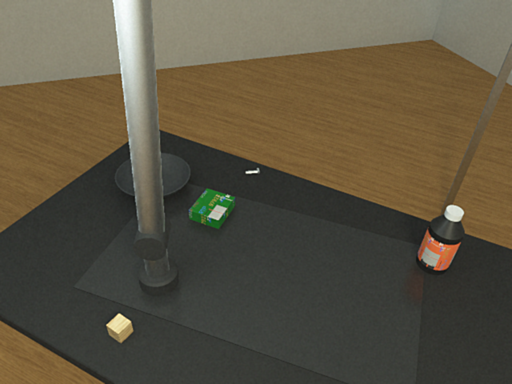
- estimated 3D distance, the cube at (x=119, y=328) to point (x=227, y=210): 34.2 cm.
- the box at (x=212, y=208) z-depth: 94.8 cm.
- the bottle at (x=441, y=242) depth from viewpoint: 81.4 cm.
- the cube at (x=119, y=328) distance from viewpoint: 71.7 cm.
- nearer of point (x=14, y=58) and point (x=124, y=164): Point (x=124, y=164).
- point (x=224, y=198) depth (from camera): 97.6 cm.
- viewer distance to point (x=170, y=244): 89.9 cm.
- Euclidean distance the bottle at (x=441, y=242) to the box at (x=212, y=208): 46.0 cm.
